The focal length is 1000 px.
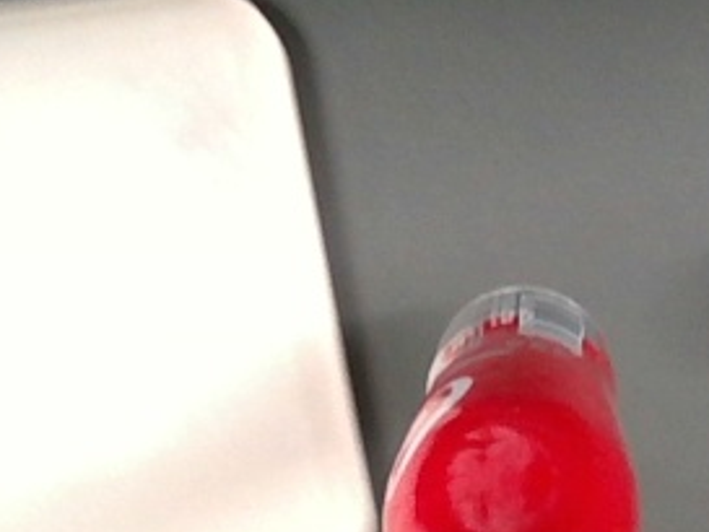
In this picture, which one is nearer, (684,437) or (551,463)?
(551,463)

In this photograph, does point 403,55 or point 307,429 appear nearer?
point 403,55

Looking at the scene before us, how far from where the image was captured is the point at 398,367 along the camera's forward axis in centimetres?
44.9

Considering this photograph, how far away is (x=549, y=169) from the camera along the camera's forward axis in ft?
1.378

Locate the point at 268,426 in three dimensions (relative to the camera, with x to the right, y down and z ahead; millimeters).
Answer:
(-38, 73, 463)

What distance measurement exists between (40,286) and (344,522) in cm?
16.8

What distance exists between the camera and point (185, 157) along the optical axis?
0.445 metres

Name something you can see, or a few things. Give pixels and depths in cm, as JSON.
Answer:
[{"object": "whole bottle", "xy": [512, 502], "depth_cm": 16.6}]

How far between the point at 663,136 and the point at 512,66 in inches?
2.68

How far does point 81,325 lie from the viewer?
0.469 meters

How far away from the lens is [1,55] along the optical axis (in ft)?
1.479

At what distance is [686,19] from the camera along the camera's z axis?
0.399 meters

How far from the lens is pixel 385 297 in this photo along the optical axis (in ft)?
1.454

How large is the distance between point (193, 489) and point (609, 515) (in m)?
0.332

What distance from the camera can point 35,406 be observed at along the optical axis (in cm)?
48.1

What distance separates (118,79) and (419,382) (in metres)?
0.175

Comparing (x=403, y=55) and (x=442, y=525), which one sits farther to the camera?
(x=403, y=55)

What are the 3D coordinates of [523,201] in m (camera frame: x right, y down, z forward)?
(0.071, -0.027, 0.425)
